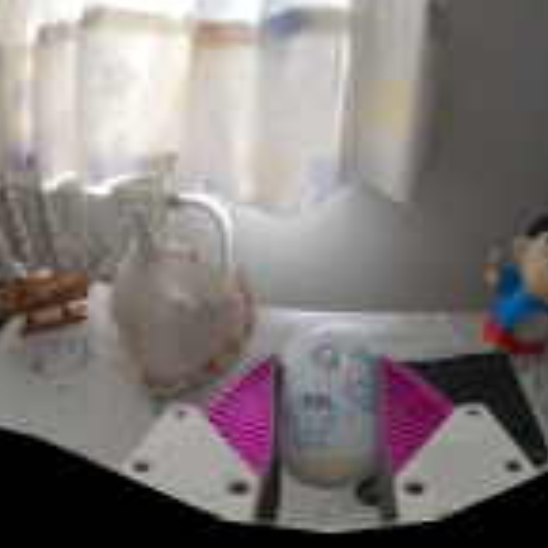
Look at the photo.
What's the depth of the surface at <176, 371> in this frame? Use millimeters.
Roughly 360 mm.
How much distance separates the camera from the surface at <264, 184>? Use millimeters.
Around 528 mm.
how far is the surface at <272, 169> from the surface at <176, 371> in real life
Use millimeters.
325 mm or so.
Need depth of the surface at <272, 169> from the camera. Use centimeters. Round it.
Its depth is about 50 cm.
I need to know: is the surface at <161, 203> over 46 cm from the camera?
Yes.
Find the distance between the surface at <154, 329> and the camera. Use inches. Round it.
Depth: 13 in.
